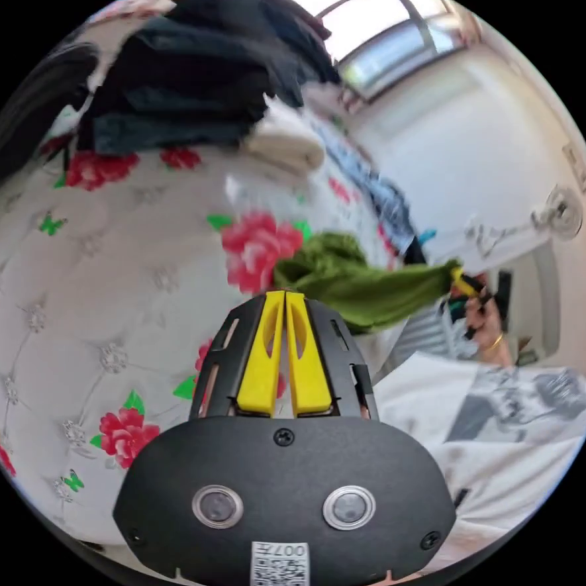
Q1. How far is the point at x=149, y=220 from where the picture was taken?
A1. 24.4 centimeters

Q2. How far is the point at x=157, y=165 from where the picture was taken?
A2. 26.9 centimeters

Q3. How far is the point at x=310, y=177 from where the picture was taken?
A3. 63.8 centimeters

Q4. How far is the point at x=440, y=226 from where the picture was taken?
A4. 153.7 centimeters

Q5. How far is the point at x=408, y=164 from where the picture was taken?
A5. 153.2 centimeters

